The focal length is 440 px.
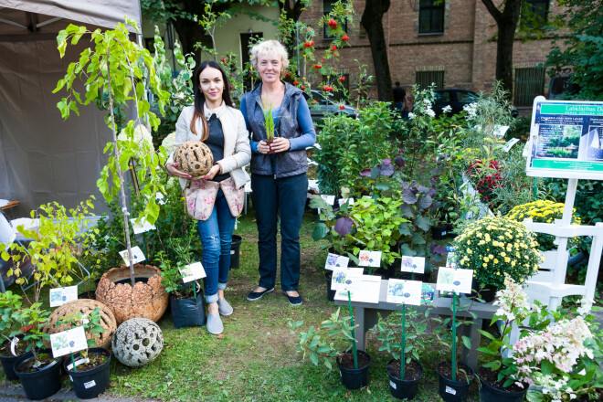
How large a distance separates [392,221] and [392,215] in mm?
55

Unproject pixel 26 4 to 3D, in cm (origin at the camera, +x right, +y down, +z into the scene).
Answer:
(-170, -121, 270)

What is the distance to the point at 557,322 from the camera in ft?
6.53

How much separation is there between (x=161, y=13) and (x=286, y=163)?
26.8ft

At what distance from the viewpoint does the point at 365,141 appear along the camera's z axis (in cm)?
444

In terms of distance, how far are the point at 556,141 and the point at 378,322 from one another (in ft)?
4.35

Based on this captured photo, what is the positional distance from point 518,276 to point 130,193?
3.56 m

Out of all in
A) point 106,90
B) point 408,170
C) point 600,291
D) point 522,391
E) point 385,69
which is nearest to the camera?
point 522,391

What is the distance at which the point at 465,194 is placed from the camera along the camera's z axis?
3.51 meters

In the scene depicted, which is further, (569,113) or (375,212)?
(375,212)

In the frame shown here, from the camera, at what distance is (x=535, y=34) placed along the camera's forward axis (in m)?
15.8

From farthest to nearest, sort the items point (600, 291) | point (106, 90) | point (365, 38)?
point (365, 38), point (600, 291), point (106, 90)

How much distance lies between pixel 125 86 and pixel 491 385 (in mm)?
2528

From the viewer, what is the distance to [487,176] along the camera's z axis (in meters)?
3.72

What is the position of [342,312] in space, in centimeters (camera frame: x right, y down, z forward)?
(30, 81, 318)

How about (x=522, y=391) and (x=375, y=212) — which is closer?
(x=522, y=391)

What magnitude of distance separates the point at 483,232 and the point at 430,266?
3.64 feet

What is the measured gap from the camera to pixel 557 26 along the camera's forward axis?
663 centimetres

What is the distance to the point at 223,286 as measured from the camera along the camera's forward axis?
316cm

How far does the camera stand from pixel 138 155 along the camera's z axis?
272cm

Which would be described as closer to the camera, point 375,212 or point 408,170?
point 375,212

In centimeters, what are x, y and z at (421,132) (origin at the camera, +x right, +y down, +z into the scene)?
(129, -74, 469)

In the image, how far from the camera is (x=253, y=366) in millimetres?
2605
